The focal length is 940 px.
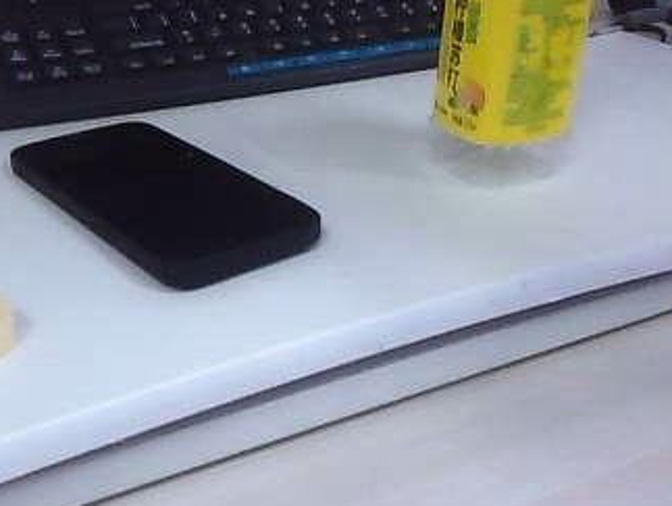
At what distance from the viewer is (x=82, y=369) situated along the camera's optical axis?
320 mm

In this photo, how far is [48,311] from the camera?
0.351 metres

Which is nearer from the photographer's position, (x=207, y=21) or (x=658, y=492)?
(x=658, y=492)

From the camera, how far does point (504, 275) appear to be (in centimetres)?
39.3

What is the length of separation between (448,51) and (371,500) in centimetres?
22.1

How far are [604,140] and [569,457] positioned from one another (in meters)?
0.208

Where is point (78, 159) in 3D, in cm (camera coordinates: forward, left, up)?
(45.3, 12.5, 4.6)

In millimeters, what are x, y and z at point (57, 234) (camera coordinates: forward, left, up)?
(407, 122, 9)

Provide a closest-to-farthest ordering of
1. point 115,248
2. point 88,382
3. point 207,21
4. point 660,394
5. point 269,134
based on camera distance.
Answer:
point 88,382, point 115,248, point 660,394, point 269,134, point 207,21

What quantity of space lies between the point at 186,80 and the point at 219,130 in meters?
0.050

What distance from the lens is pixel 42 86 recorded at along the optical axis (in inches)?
20.64

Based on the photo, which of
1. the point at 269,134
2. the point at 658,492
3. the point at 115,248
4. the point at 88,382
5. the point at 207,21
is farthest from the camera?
the point at 207,21

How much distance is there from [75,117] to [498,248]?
0.255 meters

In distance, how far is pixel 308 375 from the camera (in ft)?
1.179

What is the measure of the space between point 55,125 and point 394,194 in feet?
0.655

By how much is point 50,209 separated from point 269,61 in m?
0.201

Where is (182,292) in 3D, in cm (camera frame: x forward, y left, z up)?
(36.9, 6.1, -1.5)

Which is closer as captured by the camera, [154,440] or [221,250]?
[154,440]

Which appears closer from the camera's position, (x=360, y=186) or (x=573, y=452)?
(x=573, y=452)

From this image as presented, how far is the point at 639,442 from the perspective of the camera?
39.1cm

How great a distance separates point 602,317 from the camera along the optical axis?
44.4cm

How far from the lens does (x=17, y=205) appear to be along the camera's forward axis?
42.9cm

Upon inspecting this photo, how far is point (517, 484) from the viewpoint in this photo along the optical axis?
364mm
